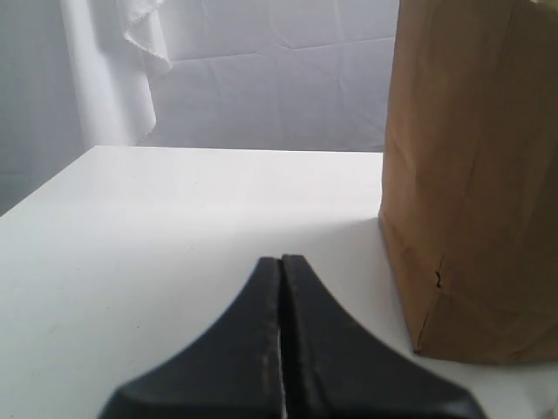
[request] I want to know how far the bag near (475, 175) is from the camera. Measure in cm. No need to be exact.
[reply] 24 cm.
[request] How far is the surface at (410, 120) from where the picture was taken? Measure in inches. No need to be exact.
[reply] 13 in.
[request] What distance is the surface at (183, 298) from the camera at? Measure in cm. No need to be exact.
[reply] 39 cm.
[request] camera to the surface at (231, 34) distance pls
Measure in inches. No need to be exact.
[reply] 34 in.
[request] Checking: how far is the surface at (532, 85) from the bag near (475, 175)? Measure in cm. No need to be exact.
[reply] 6 cm.
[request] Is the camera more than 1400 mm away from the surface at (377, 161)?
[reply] No.
